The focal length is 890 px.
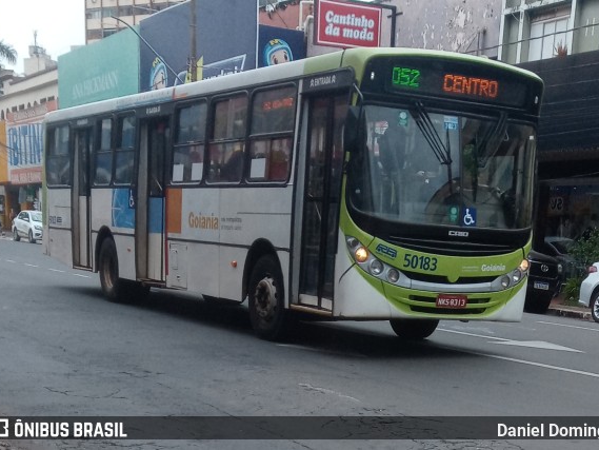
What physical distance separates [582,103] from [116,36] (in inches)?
1077

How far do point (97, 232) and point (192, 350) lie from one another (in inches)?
249

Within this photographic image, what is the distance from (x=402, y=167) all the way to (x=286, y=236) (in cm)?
190

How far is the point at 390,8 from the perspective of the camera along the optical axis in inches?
1158

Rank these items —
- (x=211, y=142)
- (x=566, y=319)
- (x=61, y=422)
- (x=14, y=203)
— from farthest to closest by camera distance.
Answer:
(x=14, y=203) → (x=566, y=319) → (x=211, y=142) → (x=61, y=422)

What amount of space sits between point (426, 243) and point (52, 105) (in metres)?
48.4

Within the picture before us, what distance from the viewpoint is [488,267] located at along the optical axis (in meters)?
10.1

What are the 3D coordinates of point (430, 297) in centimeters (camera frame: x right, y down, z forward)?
(145, 81, 983)

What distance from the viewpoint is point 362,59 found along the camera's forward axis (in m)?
9.81

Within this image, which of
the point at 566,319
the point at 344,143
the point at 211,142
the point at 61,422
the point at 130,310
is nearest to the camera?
the point at 61,422

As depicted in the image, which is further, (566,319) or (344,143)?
(566,319)

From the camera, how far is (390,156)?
31.9 ft

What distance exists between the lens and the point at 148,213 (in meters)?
14.6

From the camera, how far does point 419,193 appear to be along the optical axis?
974 cm

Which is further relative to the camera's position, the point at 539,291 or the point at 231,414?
the point at 539,291

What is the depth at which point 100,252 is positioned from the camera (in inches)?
647

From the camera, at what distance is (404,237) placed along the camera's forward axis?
31.7 feet

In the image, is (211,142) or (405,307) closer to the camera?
(405,307)

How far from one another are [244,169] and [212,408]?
4730 millimetres

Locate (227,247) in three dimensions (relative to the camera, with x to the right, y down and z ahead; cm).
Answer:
(-99, 31, 1225)

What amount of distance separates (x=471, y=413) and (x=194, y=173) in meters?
6.81

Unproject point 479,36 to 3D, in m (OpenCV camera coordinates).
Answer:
(5.28, -5.52, 25.97)

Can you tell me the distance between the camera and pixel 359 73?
9.78 m
